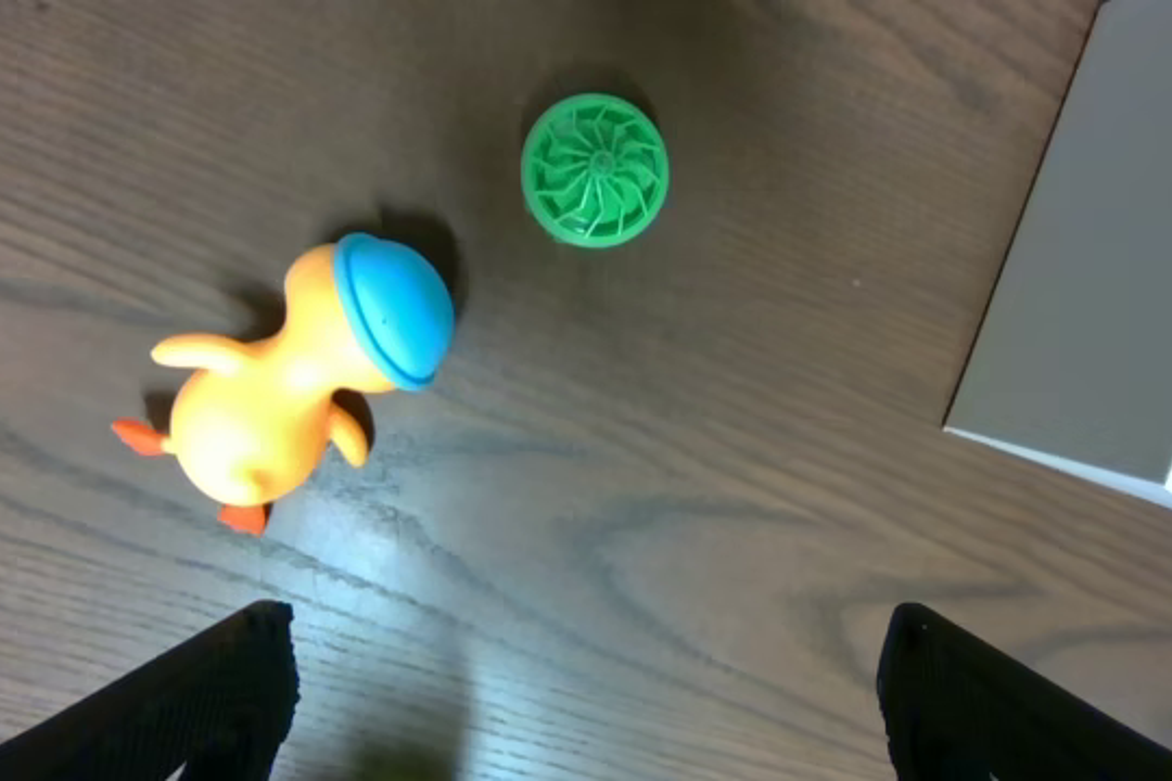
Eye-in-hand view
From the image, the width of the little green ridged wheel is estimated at 0.050 m.
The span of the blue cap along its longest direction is 0.051 m.
